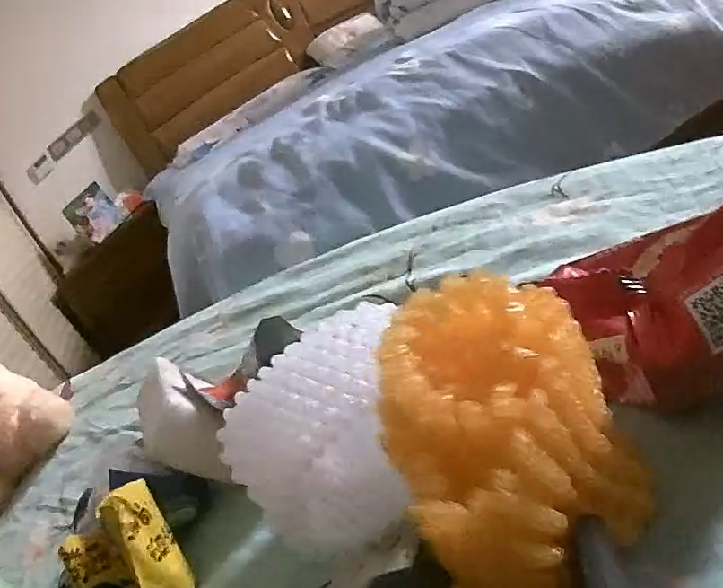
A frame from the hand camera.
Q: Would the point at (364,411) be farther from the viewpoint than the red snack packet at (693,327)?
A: yes
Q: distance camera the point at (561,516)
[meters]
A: 0.090
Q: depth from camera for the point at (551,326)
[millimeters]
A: 102
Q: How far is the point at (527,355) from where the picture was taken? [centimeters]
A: 9.9
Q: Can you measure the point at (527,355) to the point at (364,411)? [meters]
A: 0.066
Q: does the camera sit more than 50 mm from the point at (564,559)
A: yes
